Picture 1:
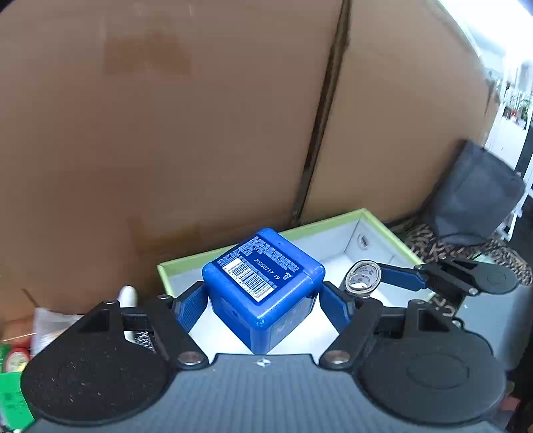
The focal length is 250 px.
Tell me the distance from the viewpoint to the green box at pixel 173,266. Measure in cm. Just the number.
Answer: 21.4
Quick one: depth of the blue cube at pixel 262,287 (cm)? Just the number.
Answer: 11.2
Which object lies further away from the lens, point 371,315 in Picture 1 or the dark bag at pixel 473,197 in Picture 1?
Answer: dark bag at pixel 473,197 in Picture 1
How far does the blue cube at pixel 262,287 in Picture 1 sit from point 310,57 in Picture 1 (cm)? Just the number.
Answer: 18.2
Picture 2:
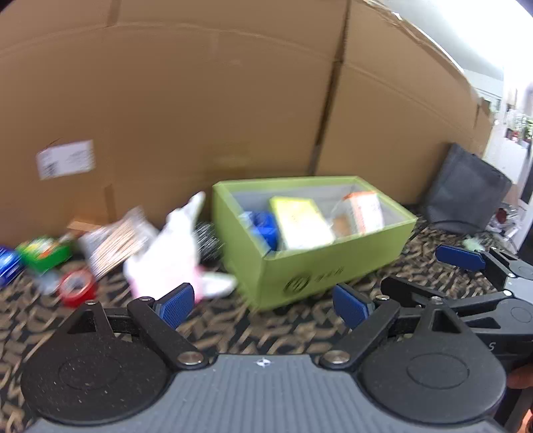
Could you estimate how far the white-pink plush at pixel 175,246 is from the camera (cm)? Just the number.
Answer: 27.4
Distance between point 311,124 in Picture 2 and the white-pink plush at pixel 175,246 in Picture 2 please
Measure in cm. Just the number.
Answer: 26.9
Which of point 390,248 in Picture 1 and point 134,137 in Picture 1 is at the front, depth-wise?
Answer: point 134,137 in Picture 1
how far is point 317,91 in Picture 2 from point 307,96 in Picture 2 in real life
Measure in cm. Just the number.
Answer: 2.0
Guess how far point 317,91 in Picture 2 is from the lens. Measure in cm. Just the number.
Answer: 33.0
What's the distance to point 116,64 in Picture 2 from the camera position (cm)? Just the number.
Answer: 20.1
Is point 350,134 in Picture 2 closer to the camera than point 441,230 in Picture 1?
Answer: yes
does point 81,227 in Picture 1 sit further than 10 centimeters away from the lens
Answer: yes
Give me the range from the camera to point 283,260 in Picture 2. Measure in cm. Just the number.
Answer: 23.0
